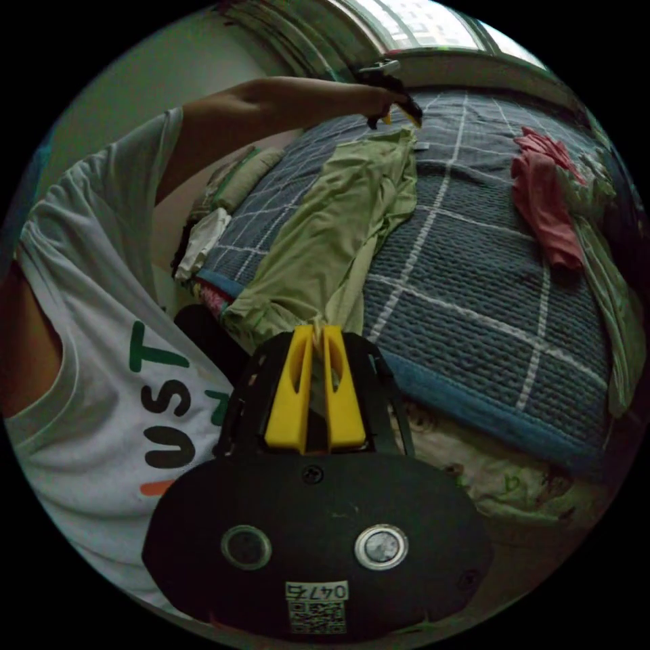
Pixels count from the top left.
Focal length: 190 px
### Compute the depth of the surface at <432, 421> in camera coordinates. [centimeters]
roughly 21.2 cm

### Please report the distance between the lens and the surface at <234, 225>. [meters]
roughly 0.799 m

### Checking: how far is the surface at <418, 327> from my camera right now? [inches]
roughly 10.1 in

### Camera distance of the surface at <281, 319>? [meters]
roughly 0.366 m

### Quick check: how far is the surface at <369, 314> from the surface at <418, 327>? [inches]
roughly 3.1 in

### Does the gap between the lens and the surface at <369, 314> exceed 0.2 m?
yep

